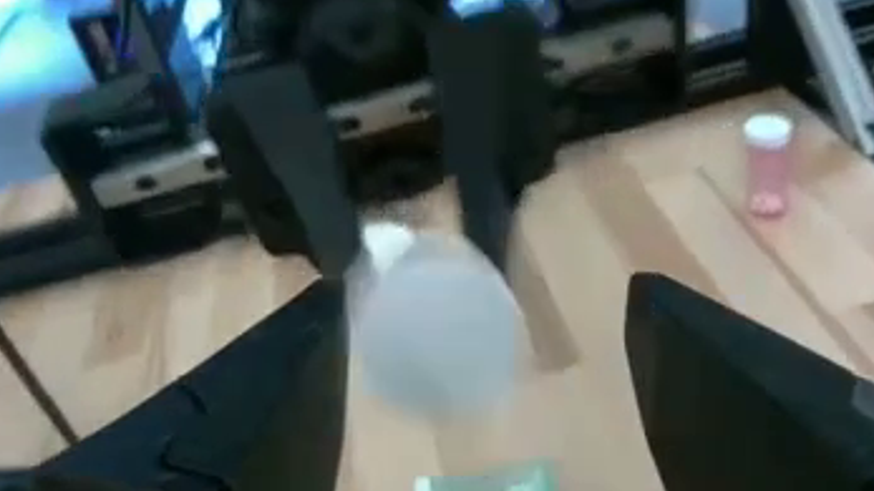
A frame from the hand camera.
Query: What sign is the pink bottle at <769, 129>'s horizontal offset from centre if rightward counts as positive, negative or positive?
Result: positive
Query: From the camera's view, to sweep the pink bottle at <769, 129> away from the gripper, do you sweep to the left?
Result: no
